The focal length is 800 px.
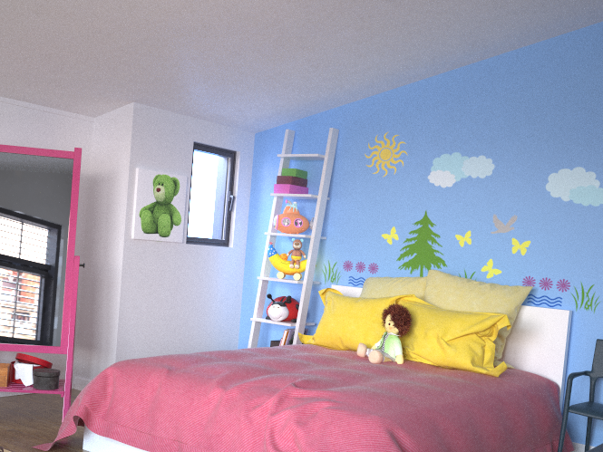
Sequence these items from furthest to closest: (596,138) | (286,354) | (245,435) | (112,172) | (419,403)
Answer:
(112,172)
(596,138)
(286,354)
(419,403)
(245,435)

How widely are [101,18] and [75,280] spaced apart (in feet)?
4.61

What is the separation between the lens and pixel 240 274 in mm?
5878

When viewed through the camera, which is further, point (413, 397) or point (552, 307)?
point (552, 307)

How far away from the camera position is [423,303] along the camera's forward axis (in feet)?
14.8

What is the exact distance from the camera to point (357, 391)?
3.22m

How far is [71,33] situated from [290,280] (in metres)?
2.16

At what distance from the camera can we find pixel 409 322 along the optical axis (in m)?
4.25

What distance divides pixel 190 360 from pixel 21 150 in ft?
5.17

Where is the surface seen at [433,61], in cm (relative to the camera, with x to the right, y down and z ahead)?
(77, -97, 490)

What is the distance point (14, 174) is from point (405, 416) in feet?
8.33

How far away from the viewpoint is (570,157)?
183 inches

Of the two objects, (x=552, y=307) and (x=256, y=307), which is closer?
(x=552, y=307)

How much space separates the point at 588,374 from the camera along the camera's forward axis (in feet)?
14.3

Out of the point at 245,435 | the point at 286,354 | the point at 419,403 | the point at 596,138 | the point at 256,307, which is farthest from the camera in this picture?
the point at 256,307

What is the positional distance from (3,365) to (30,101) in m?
1.56

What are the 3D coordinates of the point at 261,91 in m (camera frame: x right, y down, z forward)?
(-0.25, -0.83, 5.06)

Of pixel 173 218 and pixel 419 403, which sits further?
pixel 173 218

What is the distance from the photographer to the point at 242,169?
5837 millimetres

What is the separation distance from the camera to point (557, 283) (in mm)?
4618

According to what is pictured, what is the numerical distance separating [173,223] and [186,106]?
75 cm

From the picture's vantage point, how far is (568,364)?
4543 millimetres

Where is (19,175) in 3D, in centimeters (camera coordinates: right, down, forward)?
(-154, -28, 432)
